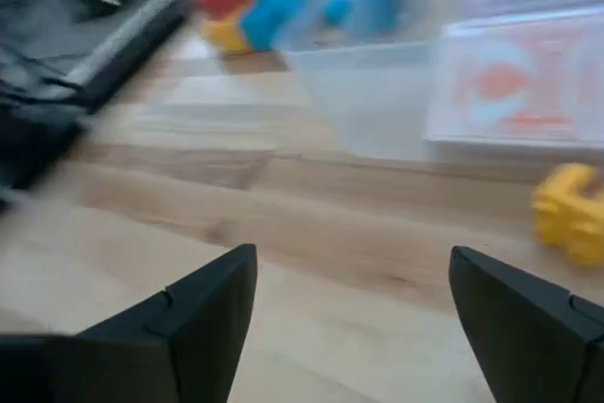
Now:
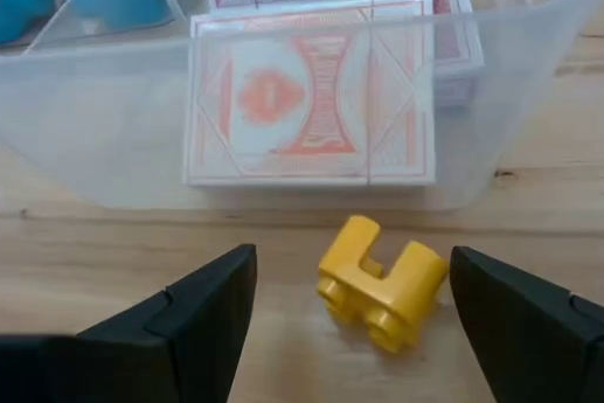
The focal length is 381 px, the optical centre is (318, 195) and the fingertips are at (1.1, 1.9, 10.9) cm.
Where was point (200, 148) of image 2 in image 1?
[443, 115]
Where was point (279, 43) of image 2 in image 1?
[511, 44]
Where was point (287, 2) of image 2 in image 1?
[522, 14]
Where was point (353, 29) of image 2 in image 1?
[572, 34]
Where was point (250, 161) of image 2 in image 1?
[481, 126]
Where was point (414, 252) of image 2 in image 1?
out of view
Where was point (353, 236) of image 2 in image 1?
[570, 176]
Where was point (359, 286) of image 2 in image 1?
[577, 206]
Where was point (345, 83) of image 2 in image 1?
[564, 73]
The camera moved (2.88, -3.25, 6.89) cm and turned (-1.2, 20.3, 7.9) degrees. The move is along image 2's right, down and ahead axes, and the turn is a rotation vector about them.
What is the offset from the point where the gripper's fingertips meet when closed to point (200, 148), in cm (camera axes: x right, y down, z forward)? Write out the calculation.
Match in image 1: (443, 115)
Lens distortion: small
Without the rotation = (443, 115) rotated by (1.2, -20.3, -7.9) degrees = (292, 104)
Shift in x = 292 - 200 = 92 px
Pixels from centre = 292 - 318 = -26 px
Depth = (focal length · move right - pixels from centre · move ahead) / shift = (381 · 2.88 - (-26) · 6.89) / 92 = (1097.28 - (-179.14)) / 92 = 1276.42 / 92 = 13.9 cm
Right of the camera = (x - centre x) · depth / focal length = (200 - 318) · 13.9 / 381 = -4.3 cm
Down from the camera = (y - centre y) · depth / focal length = (148 - 195) · 13.9 / 381 = -1.7 cm
Offset = (right, down, depth) - fingertips = (-4.3, -1.7, 13.9) - (1.1, 1.9, 10.9) = (-5.4, -3.6, 3.0) cm
Would the fingertips close on that exact spot? no
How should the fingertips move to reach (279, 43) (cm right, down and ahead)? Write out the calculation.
Match in image 1: (511, 44)
Lens distortion: small
Without the rotation = (511, 44) rotated by (1.2, -20.3, -7.9) degrees = (343, 35)
Shift in x = 343 - 279 = 64 px
Pixels from centre = 343 - 318 = 25 px
Depth = (focal length · move right - pixels from centre · move ahead) / shift = (381 · 2.88 - 25 · 6.89) / 64 = (1097.28 - 172.25) / 64 = 925.03 / 64 = 14.5 cm
Right of the camera = (x - centre x) · depth / focal length = (279 - 318) · 14.5 / 381 = -1.5 cm
Down from the camera = (y - centre y) · depth / focal length = (43 - 195) · 14.5 / 381 = -5.8 cm
Offset = (right, down, depth) - fingertips = (-1.5, -5.8, 14.5) - (1.1, 1.9, 10.9) = (-2.6, -7.7, 3.6) cm
Would the fingertips close on that exact spot? no
